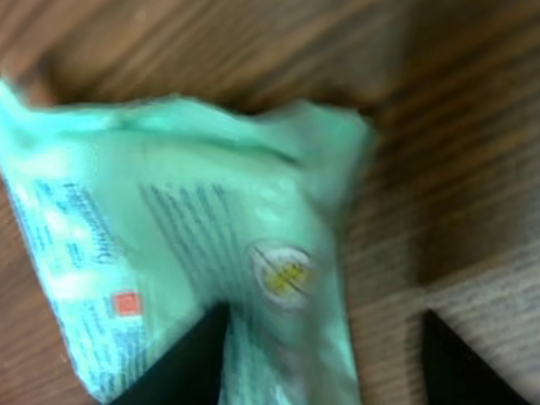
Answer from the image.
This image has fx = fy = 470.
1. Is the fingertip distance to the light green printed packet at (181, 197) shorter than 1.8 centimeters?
No.
